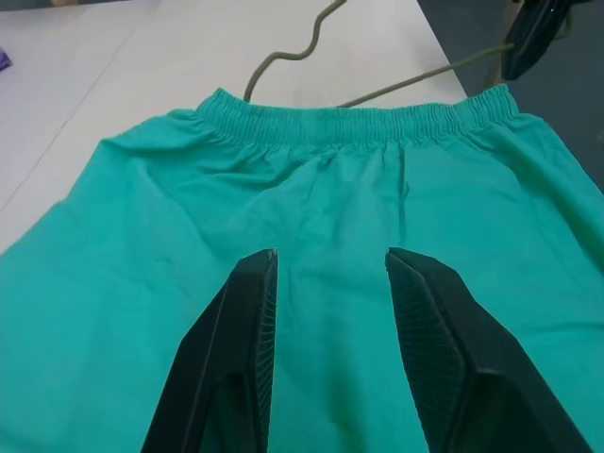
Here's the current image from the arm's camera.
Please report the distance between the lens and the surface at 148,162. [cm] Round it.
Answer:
The surface at 148,162 sits about 26 cm away.
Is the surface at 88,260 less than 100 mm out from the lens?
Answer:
no
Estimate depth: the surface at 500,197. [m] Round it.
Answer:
Around 0.22 m.
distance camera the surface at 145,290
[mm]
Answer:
About 205 mm from the camera.
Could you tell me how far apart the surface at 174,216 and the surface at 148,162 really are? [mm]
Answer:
roughly 59 mm
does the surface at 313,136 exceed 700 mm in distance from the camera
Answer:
no
